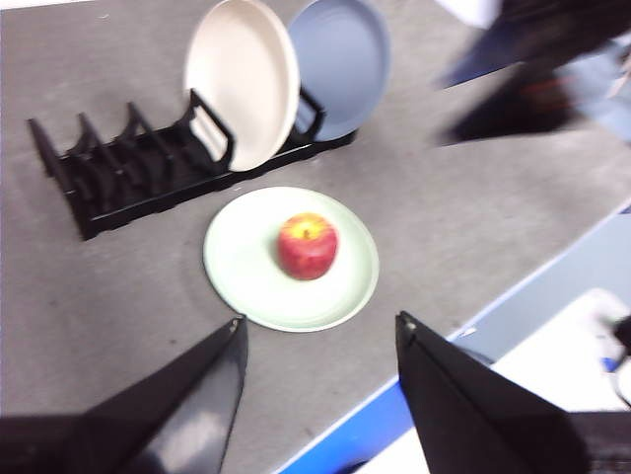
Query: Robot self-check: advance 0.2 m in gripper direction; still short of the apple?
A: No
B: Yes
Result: B
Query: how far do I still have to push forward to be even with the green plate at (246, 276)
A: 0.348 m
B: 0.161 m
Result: A
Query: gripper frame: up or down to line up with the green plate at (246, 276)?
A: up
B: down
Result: B
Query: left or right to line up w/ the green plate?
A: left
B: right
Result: A
